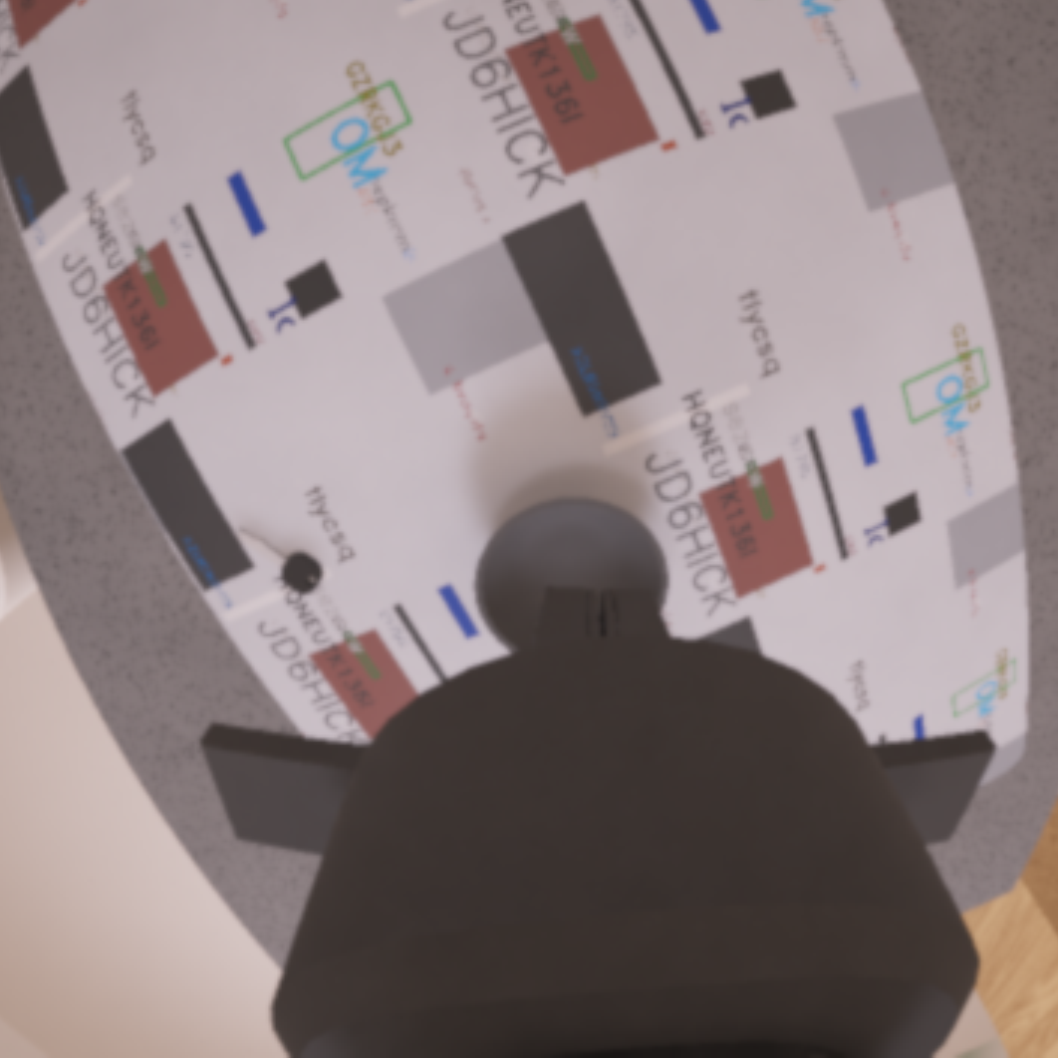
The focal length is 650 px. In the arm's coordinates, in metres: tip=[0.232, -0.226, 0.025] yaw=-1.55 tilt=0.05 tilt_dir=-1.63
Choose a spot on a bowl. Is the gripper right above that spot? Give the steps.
Bowl: at (563, 560)
Where the gripper would land: (568, 468)
Offset right in the picture ≈ -0.001 m
Offset up in the picture ≈ -0.038 m
Picture right, in the arm's axes = (cos(yaw), sin(yaw)) = (cos(-1.55), sin(-1.55)) = (0.021, -1.000)
Picture up, in the arm's axes = (-sin(yaw), cos(yaw)) = (1.000, 0.021)
Move = offset right × picture right + offset up × picture up = -0.001 × (0.021, -1.000) + (-0.038) × (1.000, 0.021) = (-0.038, 0.000) m
New position = tip + move = (0.232, -0.226) + (-0.038, 0.000) = (0.194, -0.226) m
Distance to move = √((-0.038)² + 0.000²) = 0.038 m
Lined up (within 0.02 m)? 0.038 ≥ 0.02, so no
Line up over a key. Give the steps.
Key: at (291, 566)
Where the gripper would land: (568, 468)
Offset right in the picture ≈ -0.119 m
Offset up in the picture ≈ -0.045 m
Picture right, in the arm's axes = (cos(yaw), sin(yaw)) = (cos(-1.55), sin(-1.55)) = (0.021, -1.000)
Picture up, in the arm's axes = (-sin(yaw), cos(yaw)) = (1.000, 0.021)
Move = offset right × picture right + offset up × picture up = -0.119 × (0.021, -1.000) + (-0.045) × (1.000, 0.021) = (-0.047, 0.118) m
New position = tip + move = (0.232, -0.226) + (-0.047, 0.118) = (0.185, -0.108) m
Distance to move = √((-0.047)² + 0.118²) = 0.127 m
Lined up before moving (within 0.02 m)? 0.127 ≥ 0.02, so no
